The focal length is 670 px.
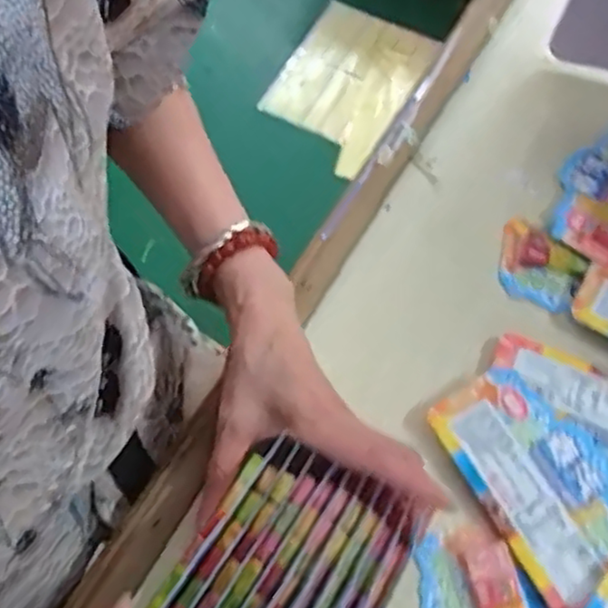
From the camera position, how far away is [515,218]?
1.579ft

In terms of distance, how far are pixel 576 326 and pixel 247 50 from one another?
4.821 feet

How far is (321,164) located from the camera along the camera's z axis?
1.297 m

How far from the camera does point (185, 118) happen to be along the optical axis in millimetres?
394

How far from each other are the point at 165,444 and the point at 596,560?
265 mm

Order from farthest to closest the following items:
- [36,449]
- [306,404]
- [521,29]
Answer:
[521,29] → [306,404] → [36,449]

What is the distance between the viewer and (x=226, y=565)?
0.343 meters

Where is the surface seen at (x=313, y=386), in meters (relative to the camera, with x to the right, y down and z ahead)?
(0.006, 0.045, 0.362)

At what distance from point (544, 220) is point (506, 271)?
0.181 ft

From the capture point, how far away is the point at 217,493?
14.09 inches

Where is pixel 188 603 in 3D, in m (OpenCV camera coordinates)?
(-0.058, 0.151, 0.336)

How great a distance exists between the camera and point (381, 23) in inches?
58.60

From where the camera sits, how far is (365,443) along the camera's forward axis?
1.110 ft

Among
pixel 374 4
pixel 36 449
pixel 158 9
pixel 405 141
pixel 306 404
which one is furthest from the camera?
pixel 374 4

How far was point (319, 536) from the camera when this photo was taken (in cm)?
34.9

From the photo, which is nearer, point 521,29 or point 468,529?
point 468,529

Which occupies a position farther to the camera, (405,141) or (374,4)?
(374,4)

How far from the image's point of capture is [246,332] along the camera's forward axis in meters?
0.368

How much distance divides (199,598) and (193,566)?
0.016 meters

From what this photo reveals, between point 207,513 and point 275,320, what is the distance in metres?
0.110

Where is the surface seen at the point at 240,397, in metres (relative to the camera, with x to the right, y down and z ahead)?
(-0.033, 0.050, 0.356)

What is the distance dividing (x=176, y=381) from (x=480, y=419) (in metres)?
0.196

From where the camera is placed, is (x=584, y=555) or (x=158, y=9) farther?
(x=584, y=555)
